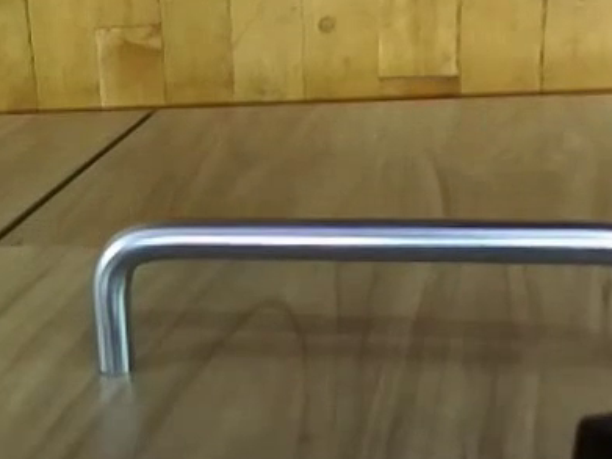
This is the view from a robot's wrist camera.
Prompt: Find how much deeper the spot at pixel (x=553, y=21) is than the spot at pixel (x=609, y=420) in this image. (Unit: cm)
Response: ~72.0 cm

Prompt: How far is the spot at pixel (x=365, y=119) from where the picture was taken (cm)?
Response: ~79.7 cm

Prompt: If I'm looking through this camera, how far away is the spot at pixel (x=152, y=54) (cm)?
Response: ~92.6 cm

